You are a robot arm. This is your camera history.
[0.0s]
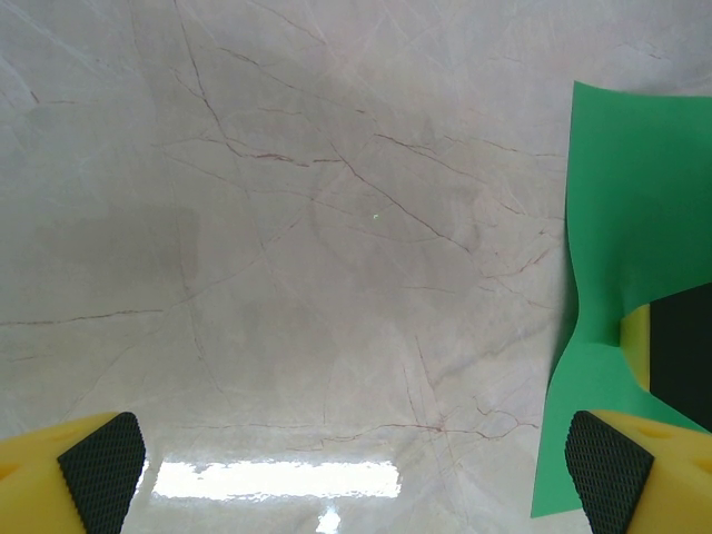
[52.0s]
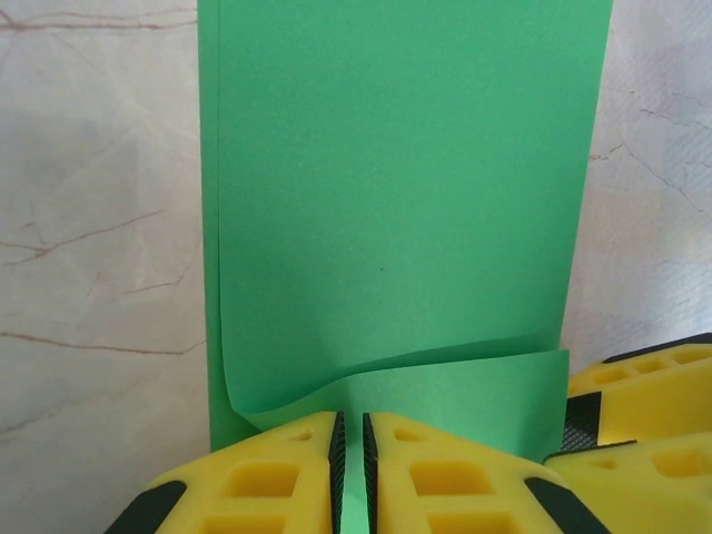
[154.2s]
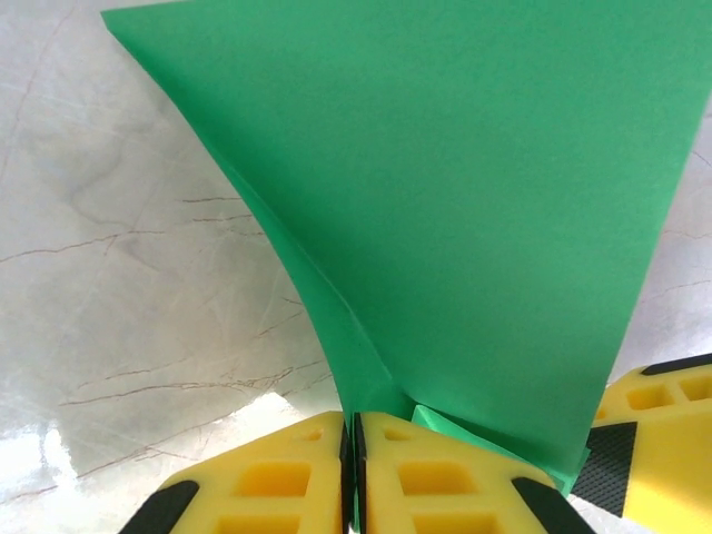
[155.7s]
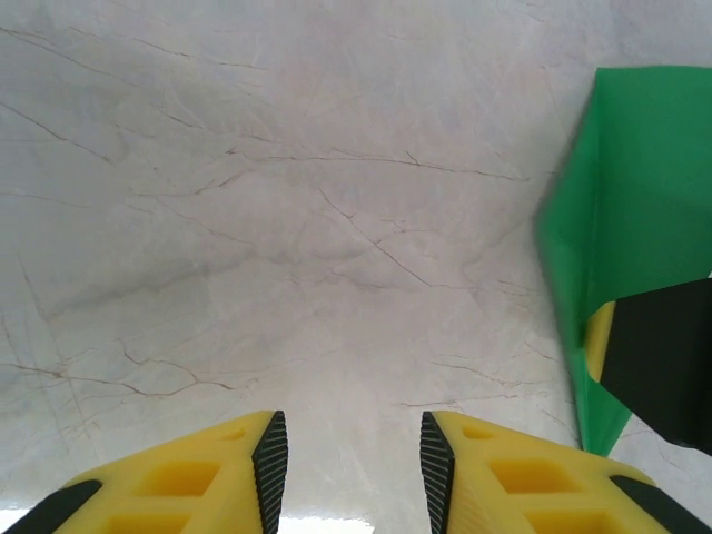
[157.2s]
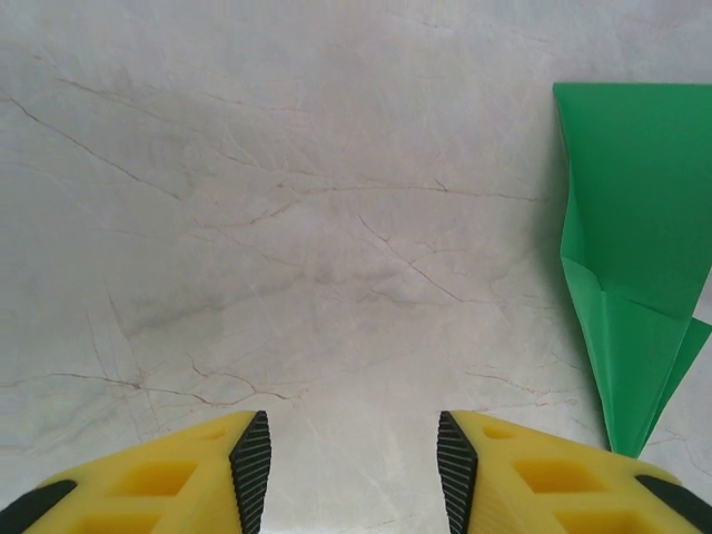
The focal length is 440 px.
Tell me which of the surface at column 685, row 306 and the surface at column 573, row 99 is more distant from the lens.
the surface at column 573, row 99
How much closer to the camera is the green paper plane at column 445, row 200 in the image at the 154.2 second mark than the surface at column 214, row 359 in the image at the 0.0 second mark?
2 inches
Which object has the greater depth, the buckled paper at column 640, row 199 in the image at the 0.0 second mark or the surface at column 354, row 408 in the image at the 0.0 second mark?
the buckled paper at column 640, row 199 in the image at the 0.0 second mark
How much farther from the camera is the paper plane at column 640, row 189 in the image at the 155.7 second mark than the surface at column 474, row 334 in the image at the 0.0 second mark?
2 inches
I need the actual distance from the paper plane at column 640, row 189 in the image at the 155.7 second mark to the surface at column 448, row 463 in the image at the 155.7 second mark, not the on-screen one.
~8 inches
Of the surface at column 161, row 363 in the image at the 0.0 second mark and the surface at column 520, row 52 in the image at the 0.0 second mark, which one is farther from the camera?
the surface at column 520, row 52 in the image at the 0.0 second mark
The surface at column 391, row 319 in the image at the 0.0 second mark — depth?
~6 inches
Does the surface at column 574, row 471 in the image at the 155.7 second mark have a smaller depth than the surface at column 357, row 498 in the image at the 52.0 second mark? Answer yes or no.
yes
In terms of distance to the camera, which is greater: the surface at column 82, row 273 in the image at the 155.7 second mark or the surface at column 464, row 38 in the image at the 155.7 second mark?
the surface at column 464, row 38 in the image at the 155.7 second mark
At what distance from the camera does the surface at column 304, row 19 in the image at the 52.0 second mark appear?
~3 inches
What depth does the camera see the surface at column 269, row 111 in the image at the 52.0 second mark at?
~3 inches
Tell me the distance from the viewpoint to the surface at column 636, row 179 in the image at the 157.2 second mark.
~8 inches
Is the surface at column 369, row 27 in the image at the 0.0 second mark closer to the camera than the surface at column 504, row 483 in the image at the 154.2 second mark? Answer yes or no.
no
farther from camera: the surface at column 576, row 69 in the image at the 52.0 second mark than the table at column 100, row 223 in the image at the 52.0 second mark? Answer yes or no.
yes
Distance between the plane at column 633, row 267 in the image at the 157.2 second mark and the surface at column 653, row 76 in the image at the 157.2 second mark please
~5 inches
